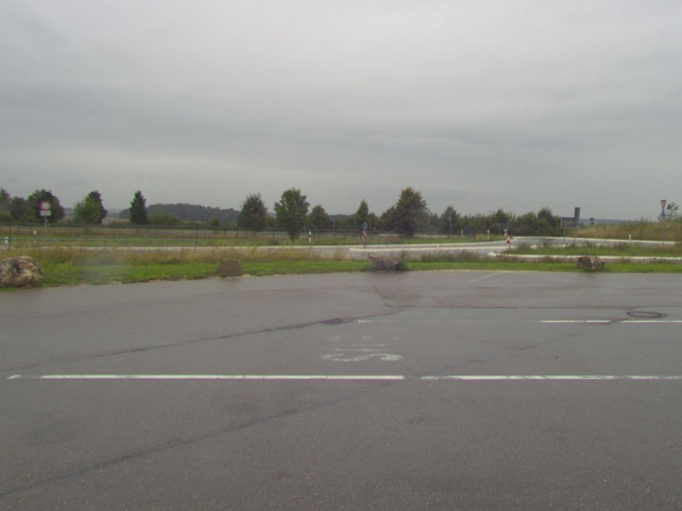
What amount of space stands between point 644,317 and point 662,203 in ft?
131

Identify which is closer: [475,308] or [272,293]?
[475,308]

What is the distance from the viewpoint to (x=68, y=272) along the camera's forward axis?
14796 mm

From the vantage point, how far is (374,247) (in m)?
51.5

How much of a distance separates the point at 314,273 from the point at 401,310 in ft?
21.4

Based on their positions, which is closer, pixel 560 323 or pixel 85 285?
pixel 560 323

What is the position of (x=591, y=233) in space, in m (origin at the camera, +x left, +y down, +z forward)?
(-30.46, -2.59, 69.26)

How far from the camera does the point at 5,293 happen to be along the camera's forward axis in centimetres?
1227

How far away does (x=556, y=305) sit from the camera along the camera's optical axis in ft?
38.0

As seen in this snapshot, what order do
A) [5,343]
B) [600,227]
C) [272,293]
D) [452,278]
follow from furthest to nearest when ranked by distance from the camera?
1. [600,227]
2. [452,278]
3. [272,293]
4. [5,343]

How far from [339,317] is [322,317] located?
0.97 ft

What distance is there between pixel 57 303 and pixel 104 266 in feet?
17.8

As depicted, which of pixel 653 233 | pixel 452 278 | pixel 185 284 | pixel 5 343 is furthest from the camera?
pixel 653 233

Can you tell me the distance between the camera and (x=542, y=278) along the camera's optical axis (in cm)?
1647

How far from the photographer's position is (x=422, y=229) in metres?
62.7

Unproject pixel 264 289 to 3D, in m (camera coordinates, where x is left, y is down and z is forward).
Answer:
(1.70, 0.74, 13.30)

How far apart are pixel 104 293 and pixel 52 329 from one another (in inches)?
147

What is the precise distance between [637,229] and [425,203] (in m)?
24.3

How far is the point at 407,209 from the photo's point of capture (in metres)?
62.9

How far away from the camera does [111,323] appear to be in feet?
30.3

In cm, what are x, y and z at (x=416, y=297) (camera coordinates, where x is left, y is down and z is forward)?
(-163, 88, 1257)

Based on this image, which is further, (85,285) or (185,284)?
(185,284)

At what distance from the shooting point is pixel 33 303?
11.0 m
